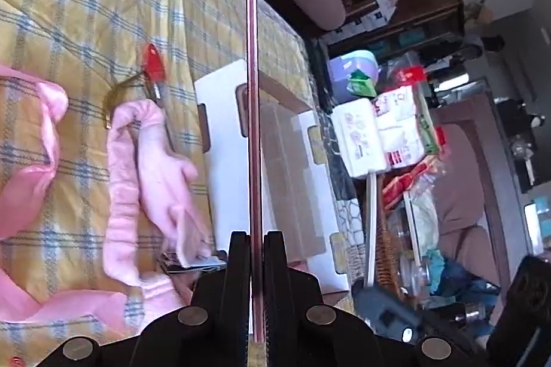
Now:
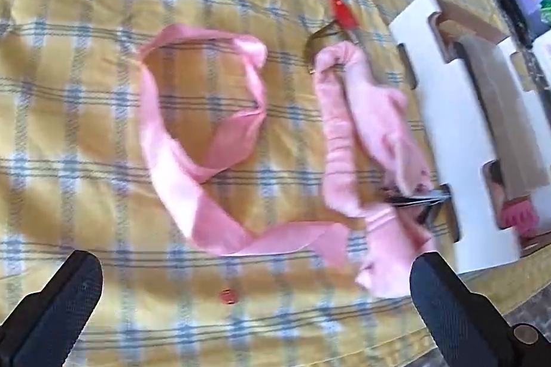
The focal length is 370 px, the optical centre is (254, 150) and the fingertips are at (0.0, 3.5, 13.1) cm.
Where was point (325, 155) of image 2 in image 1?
[108, 219]
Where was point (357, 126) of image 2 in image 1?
[143, 193]
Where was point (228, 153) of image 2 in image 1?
[13, 214]
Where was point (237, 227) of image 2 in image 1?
[20, 292]
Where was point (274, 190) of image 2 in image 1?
[56, 254]
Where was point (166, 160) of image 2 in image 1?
out of view
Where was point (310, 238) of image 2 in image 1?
[90, 306]
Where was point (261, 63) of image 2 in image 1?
[60, 114]
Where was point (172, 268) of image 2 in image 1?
out of view
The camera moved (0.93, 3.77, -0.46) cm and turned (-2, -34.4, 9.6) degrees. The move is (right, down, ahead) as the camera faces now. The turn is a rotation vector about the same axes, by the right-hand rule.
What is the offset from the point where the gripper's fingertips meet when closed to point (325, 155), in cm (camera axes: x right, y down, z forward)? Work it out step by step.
In image 1: (108, 219)
Lens distortion: too large to triangulate
Depth by eye ≈ 25.4 cm
Right of the camera = (x - centre x) * depth / focal length = (325 - 254) * 25.4 / 370 = 4.9 cm
Down from the camera = (y - centre y) * depth / focal length = (155 - 150) * 25.4 / 370 = 0.3 cm
From the fingertips = (right, down, depth) - fingertips = (4.9, 0.3, 25.4) - (0.0, 3.5, 13.1) = (4.9, -3.2, 12.3) cm
Is that point where the fingertips would close? no
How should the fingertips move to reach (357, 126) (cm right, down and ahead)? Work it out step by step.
In image 1: (143, 193)
Lens distortion: small
Without the rotation = (143, 193) rotated by (2, 34.4, -9.6) degrees = (379, 179)
Disparity in y = 179 - 126 = 53 px
Pixels from centre = 179 - 150 = 29 px
Depth = (focal length * move down - pixels from centre * move ahead) / disparity = (370 * 3.77 - 29 * (-0.46)) / 53 = (1394.9 - (-13.34)) / 53 = 1408.24 / 53 = 26.6 cm
Right of the camera ≈ 7.6 cm
Down from the camera ≈ -1.8 cm
From the fingertips = (right, down, depth) - fingertips = (7.6, -1.8, 26.6) - (0.0, 3.5, 13.1) = (7.6, -5.3, 13.5) cm
Is that point where the fingertips would close? no
